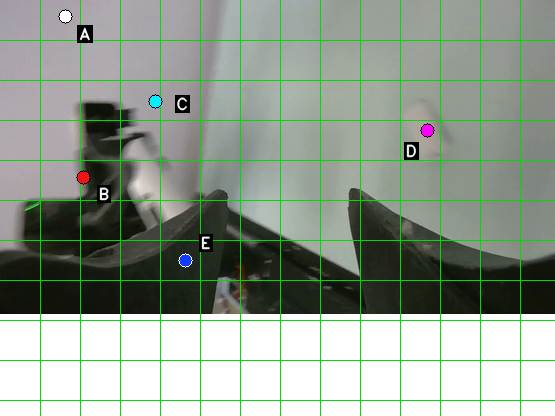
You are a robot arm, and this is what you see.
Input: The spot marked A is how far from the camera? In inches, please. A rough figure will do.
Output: It's 25 inches away.
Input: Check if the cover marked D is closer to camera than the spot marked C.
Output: yes
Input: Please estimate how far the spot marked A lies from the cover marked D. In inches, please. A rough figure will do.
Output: Close to 29 inches.
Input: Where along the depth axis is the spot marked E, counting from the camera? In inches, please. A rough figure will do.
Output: 4 inches.
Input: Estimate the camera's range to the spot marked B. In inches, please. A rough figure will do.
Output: It's about 12 inches away.
